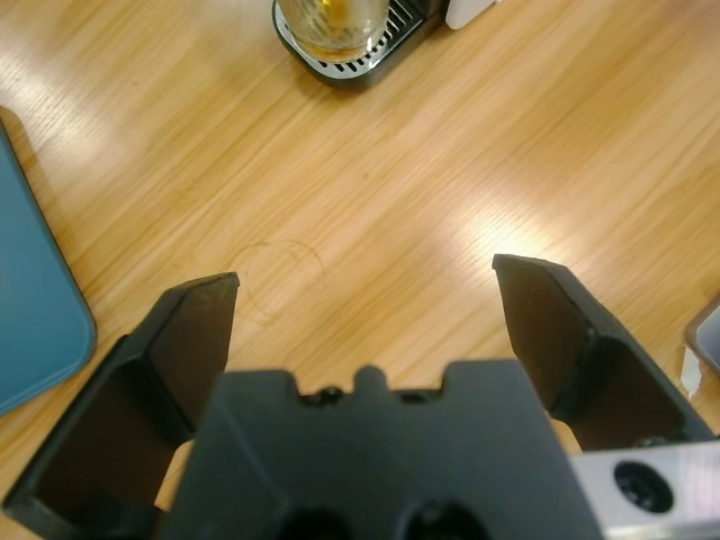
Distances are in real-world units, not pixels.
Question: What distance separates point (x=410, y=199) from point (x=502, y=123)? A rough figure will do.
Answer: 3 in

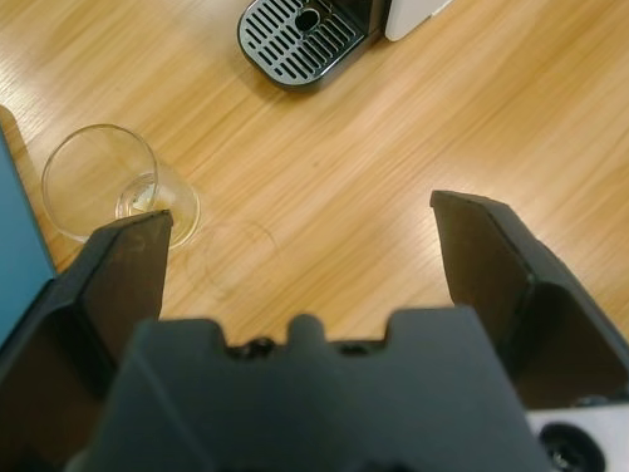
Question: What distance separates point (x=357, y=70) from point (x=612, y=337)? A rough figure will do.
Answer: 11 in

